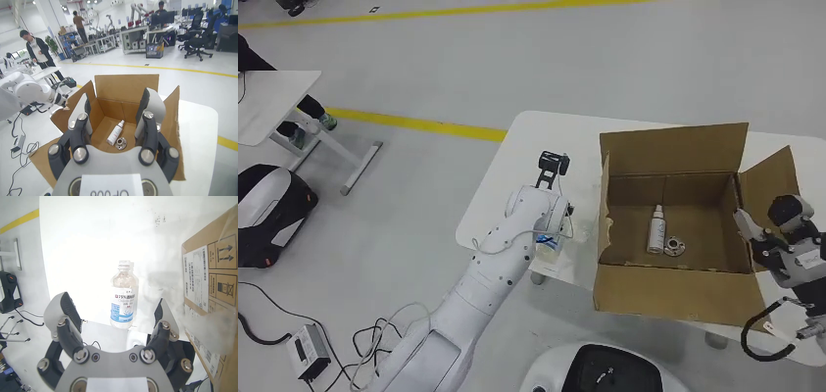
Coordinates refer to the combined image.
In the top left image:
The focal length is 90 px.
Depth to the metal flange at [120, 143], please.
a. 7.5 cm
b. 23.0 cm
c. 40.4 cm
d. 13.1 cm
c

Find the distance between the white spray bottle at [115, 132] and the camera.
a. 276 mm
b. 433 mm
b

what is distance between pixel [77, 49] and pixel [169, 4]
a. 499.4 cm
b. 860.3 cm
a

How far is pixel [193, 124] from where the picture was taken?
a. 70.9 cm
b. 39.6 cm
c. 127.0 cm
b

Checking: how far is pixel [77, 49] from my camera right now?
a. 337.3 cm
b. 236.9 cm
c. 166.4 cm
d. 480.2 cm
d

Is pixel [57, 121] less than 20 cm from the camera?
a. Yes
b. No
b

